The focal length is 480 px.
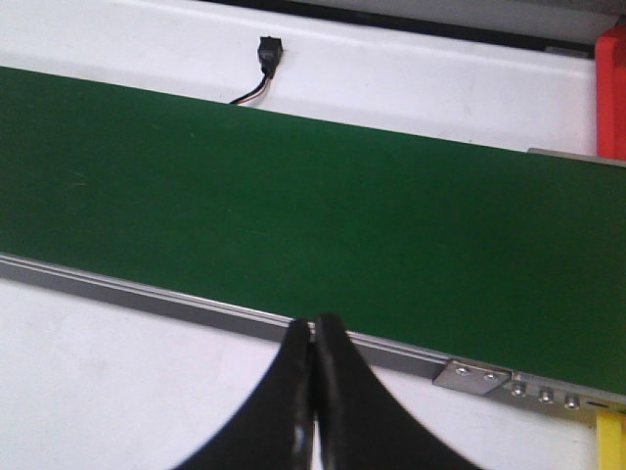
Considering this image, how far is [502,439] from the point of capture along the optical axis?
12.34 inches

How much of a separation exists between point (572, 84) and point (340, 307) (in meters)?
0.318

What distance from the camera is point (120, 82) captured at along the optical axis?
18.41 inches

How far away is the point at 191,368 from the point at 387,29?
0.362 meters

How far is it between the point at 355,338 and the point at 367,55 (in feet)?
0.966

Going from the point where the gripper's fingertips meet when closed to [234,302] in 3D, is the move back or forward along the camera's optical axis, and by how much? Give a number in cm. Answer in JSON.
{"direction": "forward", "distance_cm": 17.6}

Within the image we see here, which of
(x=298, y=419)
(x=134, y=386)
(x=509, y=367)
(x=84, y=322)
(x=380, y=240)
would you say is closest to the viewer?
(x=298, y=419)

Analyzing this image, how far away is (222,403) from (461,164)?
0.757 ft

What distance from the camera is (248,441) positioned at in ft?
0.219

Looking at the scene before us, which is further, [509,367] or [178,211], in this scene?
[178,211]

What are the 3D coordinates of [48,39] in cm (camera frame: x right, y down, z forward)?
(-26.9, -18.9, 49.9)

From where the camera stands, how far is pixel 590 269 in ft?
0.954

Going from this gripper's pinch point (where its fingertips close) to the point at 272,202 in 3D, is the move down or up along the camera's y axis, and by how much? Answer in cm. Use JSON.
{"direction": "up", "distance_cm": 4.6}

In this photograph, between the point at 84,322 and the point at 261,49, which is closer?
the point at 84,322

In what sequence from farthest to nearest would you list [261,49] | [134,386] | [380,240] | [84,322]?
[261,49]
[84,322]
[134,386]
[380,240]

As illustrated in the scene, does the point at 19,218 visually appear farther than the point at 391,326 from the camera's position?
Yes

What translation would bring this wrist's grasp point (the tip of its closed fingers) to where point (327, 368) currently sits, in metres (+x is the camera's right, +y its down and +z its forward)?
(0.000, -0.006, -0.029)

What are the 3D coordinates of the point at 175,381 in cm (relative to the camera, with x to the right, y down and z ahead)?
(-9.5, 11.1, 34.0)

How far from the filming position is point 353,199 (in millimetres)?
319

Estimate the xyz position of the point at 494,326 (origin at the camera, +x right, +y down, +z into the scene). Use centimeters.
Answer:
(10.6, 5.9, 27.8)

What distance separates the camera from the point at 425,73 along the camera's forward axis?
452 millimetres

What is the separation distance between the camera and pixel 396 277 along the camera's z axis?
294 mm

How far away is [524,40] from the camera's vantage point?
0.460 meters

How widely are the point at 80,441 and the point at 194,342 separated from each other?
0.311ft

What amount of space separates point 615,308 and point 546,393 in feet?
0.212

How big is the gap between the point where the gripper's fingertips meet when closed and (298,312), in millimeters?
173

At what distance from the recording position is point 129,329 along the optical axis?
358mm
